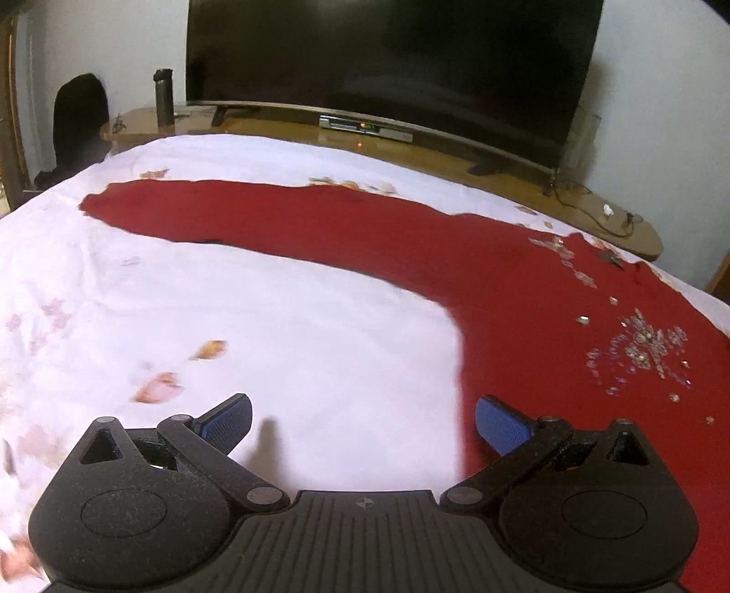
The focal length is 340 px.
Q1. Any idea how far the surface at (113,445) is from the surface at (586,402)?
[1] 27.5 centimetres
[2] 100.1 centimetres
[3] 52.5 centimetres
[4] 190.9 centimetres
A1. [1]

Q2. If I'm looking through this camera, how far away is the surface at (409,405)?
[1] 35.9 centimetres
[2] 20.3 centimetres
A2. [2]

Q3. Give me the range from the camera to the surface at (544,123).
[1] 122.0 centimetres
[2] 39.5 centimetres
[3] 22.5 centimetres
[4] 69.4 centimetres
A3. [4]

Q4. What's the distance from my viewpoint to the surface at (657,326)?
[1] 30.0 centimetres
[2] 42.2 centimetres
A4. [1]

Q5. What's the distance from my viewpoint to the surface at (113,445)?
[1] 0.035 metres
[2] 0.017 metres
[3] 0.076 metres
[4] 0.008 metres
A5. [3]

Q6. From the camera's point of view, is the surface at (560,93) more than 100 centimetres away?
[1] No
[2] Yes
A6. [1]

